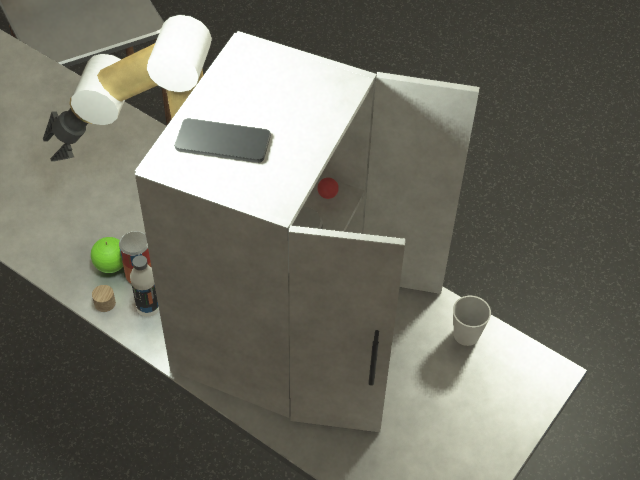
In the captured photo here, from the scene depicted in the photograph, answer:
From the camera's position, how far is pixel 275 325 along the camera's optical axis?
6.413 ft

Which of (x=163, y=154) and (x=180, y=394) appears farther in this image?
(x=180, y=394)

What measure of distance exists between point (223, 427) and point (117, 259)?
2.768 ft

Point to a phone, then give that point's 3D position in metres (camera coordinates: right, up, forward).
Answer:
[222, 140], at (-0.165, 0.168, 1.816)

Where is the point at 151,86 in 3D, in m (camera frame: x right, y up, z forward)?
(-0.334, 0.305, 2.128)

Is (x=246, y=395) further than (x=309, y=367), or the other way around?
(x=246, y=395)

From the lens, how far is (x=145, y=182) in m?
1.78

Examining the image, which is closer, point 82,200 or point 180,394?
point 82,200

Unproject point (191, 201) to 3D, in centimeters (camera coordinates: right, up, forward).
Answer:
(-21.2, 6.3, 176.8)

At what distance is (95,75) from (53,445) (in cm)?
125.5

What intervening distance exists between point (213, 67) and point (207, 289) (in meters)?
0.40

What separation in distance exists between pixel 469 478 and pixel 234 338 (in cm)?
54.8

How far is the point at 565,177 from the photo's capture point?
143.68 inches

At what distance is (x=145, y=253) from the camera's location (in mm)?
2327

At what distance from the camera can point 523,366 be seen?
2296mm

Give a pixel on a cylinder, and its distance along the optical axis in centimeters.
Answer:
(103, 298), 233.7 centimeters

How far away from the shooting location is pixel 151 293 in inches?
90.44

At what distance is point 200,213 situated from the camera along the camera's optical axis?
1.78 m

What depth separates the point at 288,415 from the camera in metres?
2.20
